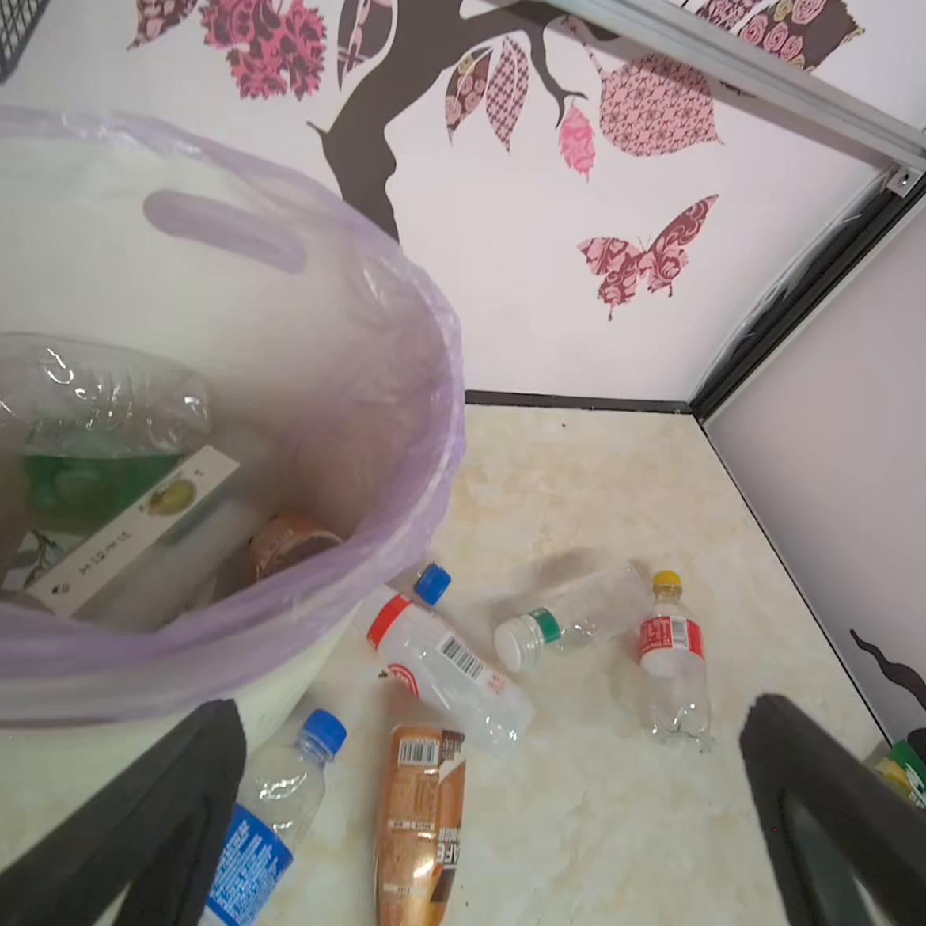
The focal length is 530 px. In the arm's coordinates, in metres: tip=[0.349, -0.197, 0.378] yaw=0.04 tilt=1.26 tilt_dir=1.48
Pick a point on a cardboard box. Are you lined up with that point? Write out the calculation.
Cardboard box: at (133, 535)
Where the gripper would land, going straight down: (277, 915)
Gap right in the image ≈ -0.135 m
Gap up in the image ≈ 0.152 m
Image right, in the arm's axes = (cos(yaw), sin(yaw)) = (cos(0.04), sin(0.04)) = (0.999, 0.040)
Image up, in the arm's axes = (-sin(yaw), cos(yaw)) = (-0.040, 0.999)
Move = gap right * image right + gap up * image up = -0.135 * (0.999, 0.040) + 0.152 * (-0.040, 0.999) = (-0.141, 0.146) m
New position = tip + move = (0.349, -0.197) + (-0.141, 0.146) = (0.208, -0.051) m
Distance to move = sqrt((-0.141)^2 + 0.146^2) = 0.203 m
Lined up (within 0.02 m)? 0.203 >= 0.02, so no
